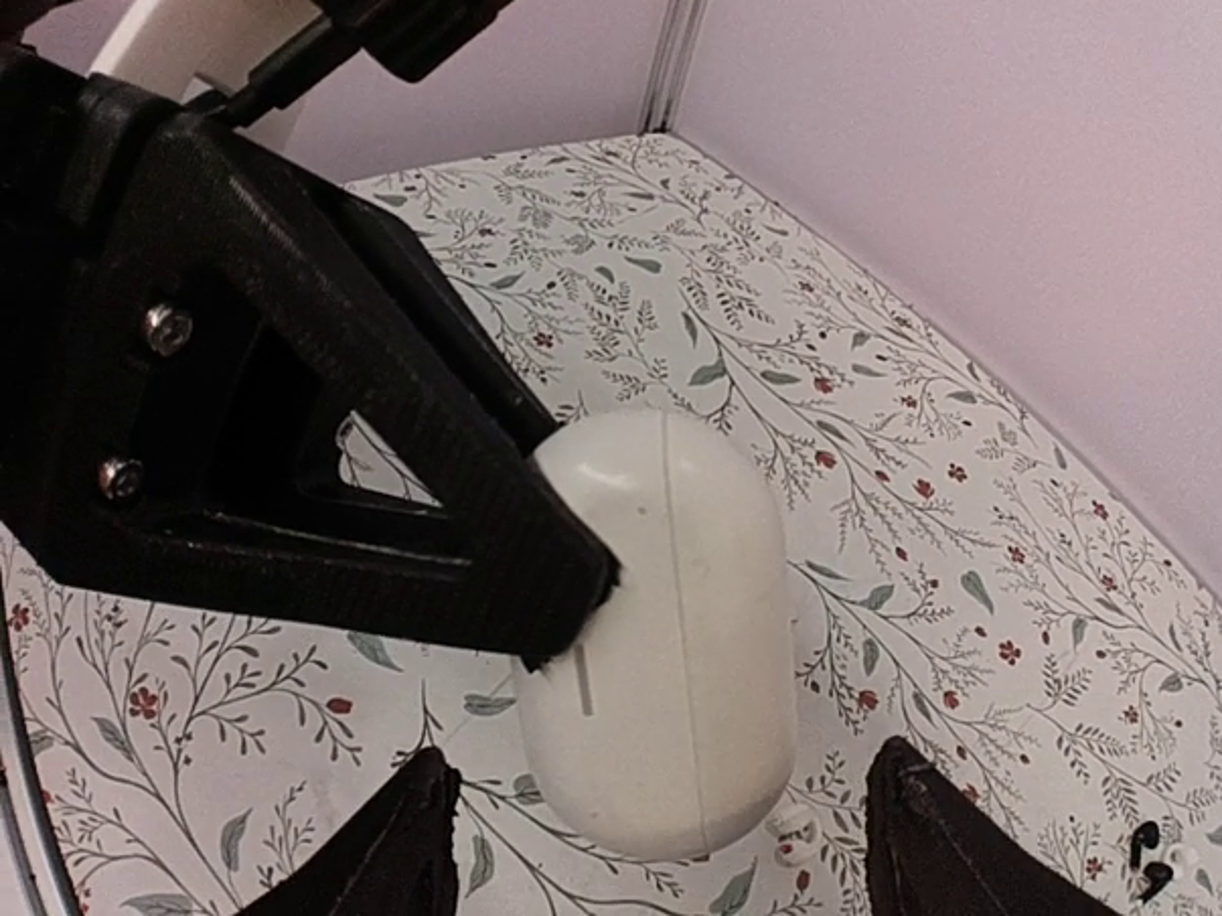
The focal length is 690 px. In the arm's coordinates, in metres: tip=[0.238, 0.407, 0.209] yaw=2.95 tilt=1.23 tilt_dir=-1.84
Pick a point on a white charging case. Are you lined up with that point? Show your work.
White charging case: at (659, 724)
Going straight down, the gripper lands at: (659, 779)
Offset right in the picture ~ -0.004 m
Offset up in the picture ~ 0.002 m
Picture right, in the arm's axes = (cos(yaw), sin(yaw)) = (cos(2.95), sin(2.95)) = (-0.982, 0.190)
Picture up, in the arm's axes = (-sin(yaw), cos(yaw)) = (-0.190, -0.982)
Move = offset right * picture right + offset up * picture up = -0.004 * (-0.982, 0.190) + 0.002 * (-0.190, -0.982) = (0.004, -0.003) m
Goal = tip + move = (0.238, 0.407) + (0.004, -0.003) = (0.242, 0.404) m
Length of the move = sqrt(0.004**2 + (-0.003)**2) = 0.005 m
Lined up (within 0.02 m)? 0.005 < 0.02, so yes
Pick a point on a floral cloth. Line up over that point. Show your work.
Floral cloth: at (994, 613)
Going straight down, the gripper lands at: (659, 779)
Offset right in the picture ~ 0.255 m
Offset up in the picture ~ 0.154 m
Picture right, in the arm's axes = (cos(yaw), sin(yaw)) = (cos(2.95), sin(2.95)) = (-0.982, 0.190)
Picture up, in the arm's axes = (-sin(yaw), cos(yaw)) = (-0.190, -0.982)
Move = offset right * picture right + offset up * picture up = 0.255 * (-0.982, 0.190) + 0.154 * (-0.190, -0.982) = (-0.280, -0.103) m
Goal = tip + move = (0.238, 0.407) + (-0.280, -0.103) = (-0.042, 0.304) m
Length of the move = sqrt((-0.280)**2 + (-0.103)**2) = 0.298 m
Lined up before the move (within 0.02 m)? 0.298 >= 0.02, so no
